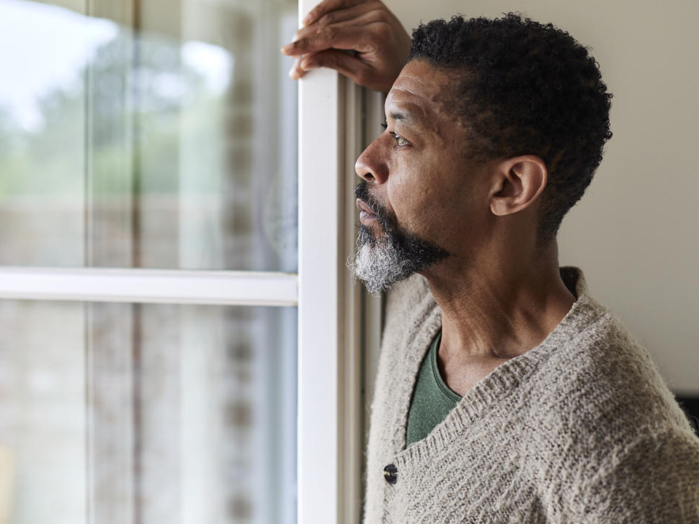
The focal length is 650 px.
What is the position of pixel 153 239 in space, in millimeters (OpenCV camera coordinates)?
(-359, -42, 1188)

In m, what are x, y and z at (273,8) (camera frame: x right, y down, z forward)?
(-0.13, -0.44, 1.11)

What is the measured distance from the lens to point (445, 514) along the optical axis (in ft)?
2.64

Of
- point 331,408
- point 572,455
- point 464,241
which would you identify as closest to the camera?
point 572,455

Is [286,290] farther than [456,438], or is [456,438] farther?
[286,290]

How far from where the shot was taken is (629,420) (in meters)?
0.69

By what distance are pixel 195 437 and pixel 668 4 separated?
3.78ft

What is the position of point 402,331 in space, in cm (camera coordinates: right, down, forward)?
(8, 11, 103)

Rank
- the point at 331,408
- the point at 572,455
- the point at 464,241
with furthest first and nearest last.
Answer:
the point at 331,408 → the point at 464,241 → the point at 572,455

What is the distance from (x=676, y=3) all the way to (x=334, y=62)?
627 millimetres

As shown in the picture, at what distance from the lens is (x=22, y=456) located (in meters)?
1.29

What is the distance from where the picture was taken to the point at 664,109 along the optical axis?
1.15m

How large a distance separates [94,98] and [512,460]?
3.16ft

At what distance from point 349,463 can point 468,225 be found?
1.58 ft

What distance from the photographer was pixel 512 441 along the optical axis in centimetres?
76

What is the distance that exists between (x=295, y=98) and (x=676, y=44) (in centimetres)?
68

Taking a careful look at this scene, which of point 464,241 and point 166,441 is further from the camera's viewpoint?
point 166,441

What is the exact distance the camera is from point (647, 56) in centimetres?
115

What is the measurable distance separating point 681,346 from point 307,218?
74 cm

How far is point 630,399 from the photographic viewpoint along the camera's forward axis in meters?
0.70

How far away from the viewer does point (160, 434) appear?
1.21 m

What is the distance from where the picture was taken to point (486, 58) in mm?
792

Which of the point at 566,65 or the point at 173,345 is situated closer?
the point at 566,65
